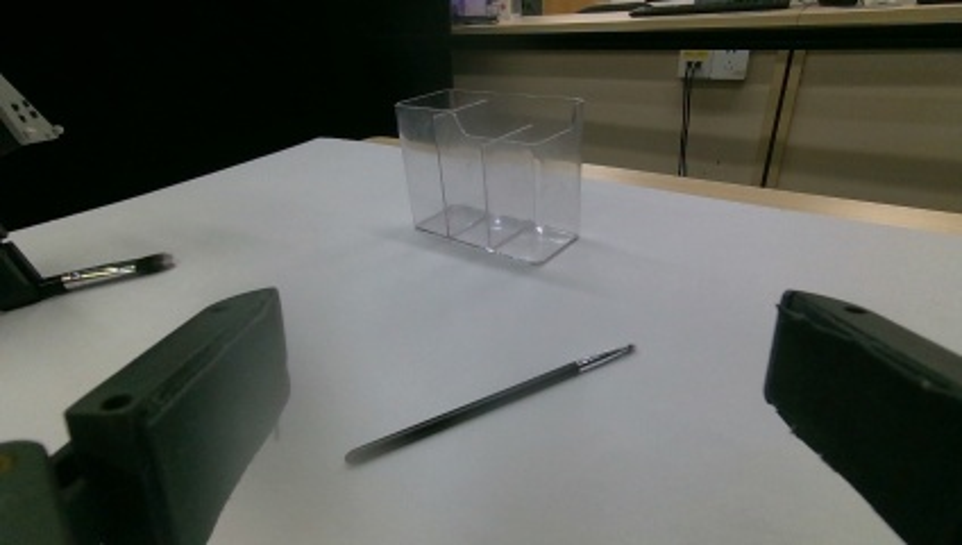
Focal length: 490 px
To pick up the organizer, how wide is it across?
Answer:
5.1 inches or so.
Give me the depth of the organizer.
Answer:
12.4 inches, roughly.
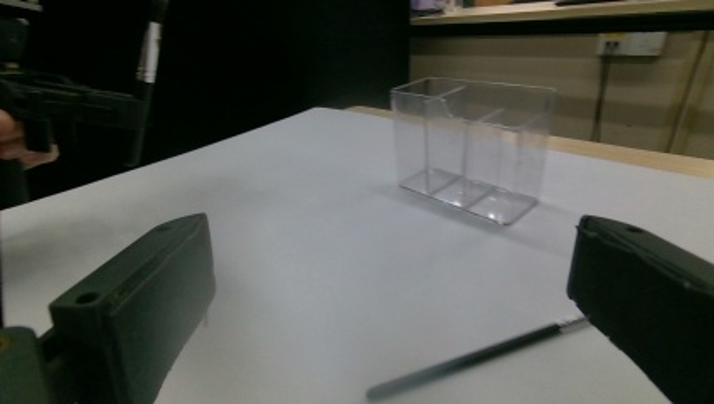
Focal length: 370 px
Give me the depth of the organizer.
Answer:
11.2 inches, roughly.
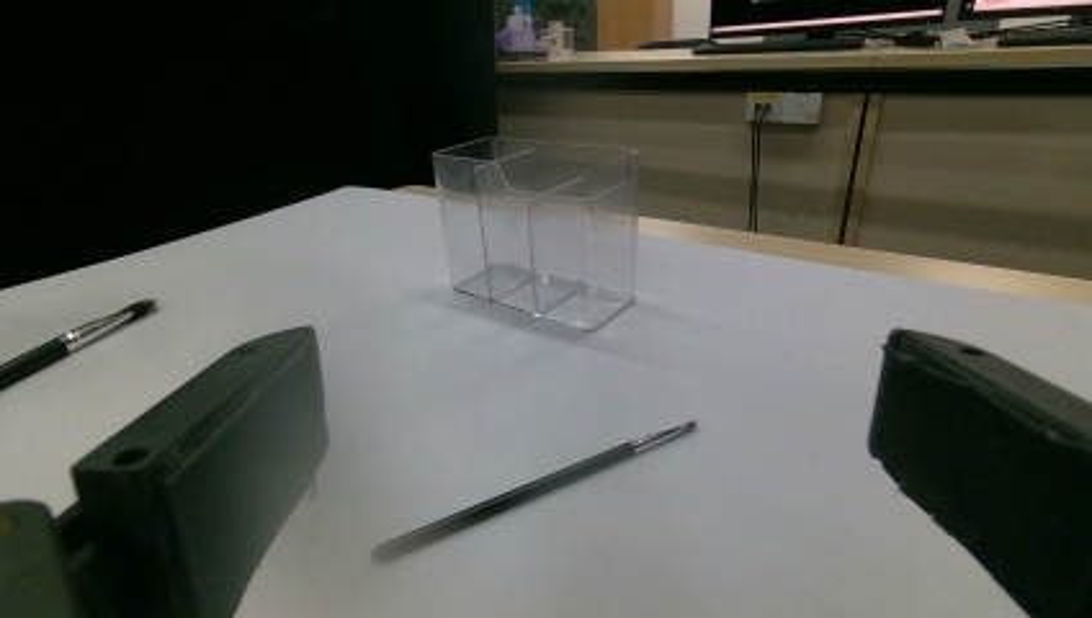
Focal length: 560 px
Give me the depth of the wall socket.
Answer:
53.2 inches, roughly.
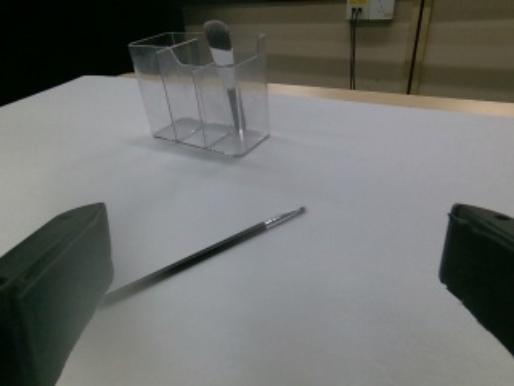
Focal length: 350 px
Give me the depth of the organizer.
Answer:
13.3 inches, roughly.
